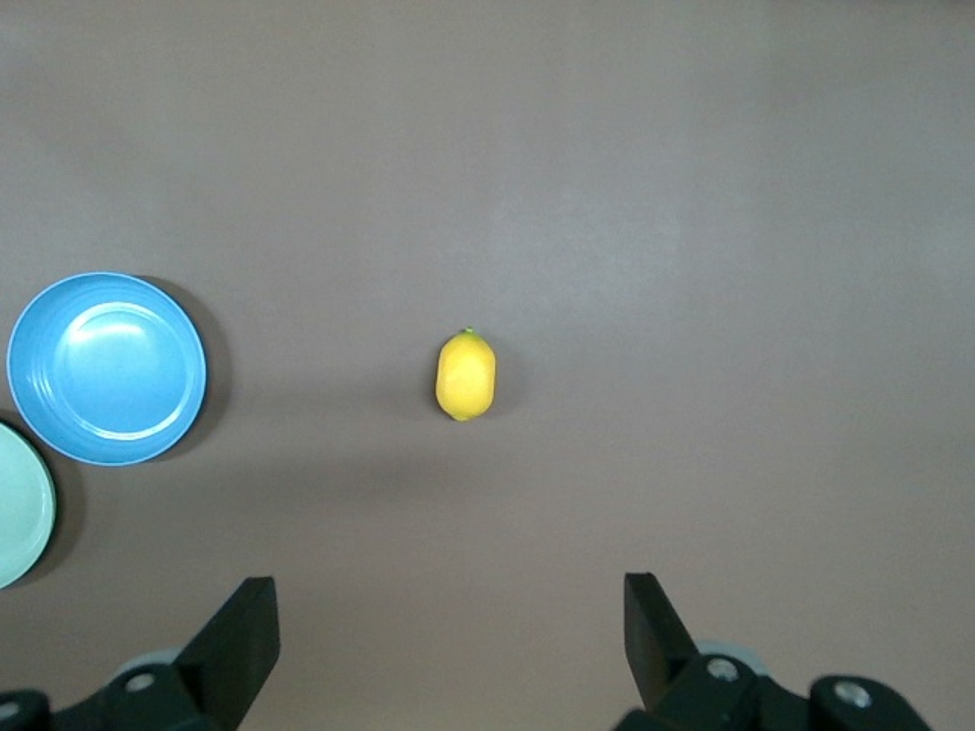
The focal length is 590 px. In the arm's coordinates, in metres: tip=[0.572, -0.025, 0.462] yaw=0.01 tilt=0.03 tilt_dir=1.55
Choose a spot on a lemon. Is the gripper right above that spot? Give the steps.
Lemon: pixel (465, 369)
Where the gripper would land: (475, 395)
Error right in the picture ≈ -0.010 m
Error up in the picture ≈ 0.025 m
Picture right, in the arm's axes = (cos(yaw), sin(yaw)) = (cos(0.01), sin(0.01)) = (1.000, 0.010)
Picture up, in the arm's axes = (-sin(yaw), cos(yaw)) = (-0.010, 1.000)
Move = error right * picture right + error up * picture up = -0.010 * (1.000, 0.010) + 0.025 * (-0.010, 1.000) = (-0.010, 0.025) m
Target = tip + move = (0.572, -0.025) + (-0.010, 0.025) = (0.562, 0.000) m
Length of the move = sqrt((-0.010)^2 + 0.025^2) = 0.027 m
Lined up (within 0.02 m)? 0.027 >= 0.02, so no
